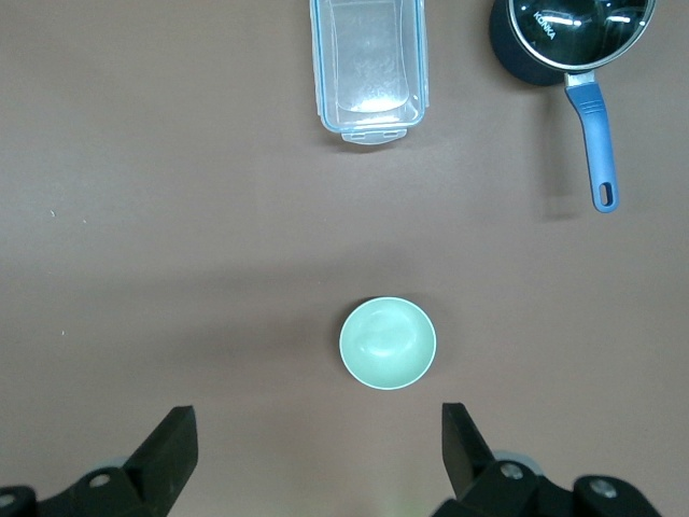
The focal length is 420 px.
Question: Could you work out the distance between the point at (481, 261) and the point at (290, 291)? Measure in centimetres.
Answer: 29.1 centimeters

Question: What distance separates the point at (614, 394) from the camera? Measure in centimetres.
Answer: 64.5 centimeters

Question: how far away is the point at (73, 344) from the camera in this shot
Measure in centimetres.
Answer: 64.8 centimeters

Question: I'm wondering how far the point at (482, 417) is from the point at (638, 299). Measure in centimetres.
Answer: 29.6 centimeters

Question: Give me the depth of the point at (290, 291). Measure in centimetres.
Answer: 63.2 centimeters

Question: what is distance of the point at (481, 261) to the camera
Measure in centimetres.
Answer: 62.0 centimeters

